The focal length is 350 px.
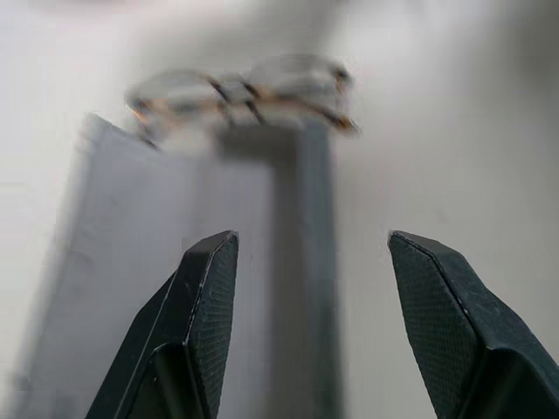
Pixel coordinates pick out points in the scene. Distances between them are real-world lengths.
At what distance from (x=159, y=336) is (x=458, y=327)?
55 mm

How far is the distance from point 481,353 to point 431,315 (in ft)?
0.06

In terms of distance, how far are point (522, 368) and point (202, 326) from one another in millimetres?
56

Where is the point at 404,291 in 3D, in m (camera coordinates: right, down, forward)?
(0.034, 0.022, 0.093)

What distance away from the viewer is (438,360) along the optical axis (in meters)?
0.07

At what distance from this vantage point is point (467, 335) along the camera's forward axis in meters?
0.06

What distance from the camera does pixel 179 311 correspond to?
0.06 m

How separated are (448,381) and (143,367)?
58mm

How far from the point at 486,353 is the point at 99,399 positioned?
63mm

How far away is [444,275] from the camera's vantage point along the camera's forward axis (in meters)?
0.07

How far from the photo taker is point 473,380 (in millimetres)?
60

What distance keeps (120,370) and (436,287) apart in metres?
0.06

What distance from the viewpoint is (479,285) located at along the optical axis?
67 mm

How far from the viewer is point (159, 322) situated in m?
0.06

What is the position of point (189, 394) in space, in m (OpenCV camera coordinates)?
(-0.017, 0.034, 0.063)

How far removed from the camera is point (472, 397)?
6.2cm

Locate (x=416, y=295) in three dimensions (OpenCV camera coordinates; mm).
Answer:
(33, 21, 84)

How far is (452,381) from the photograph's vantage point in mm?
66
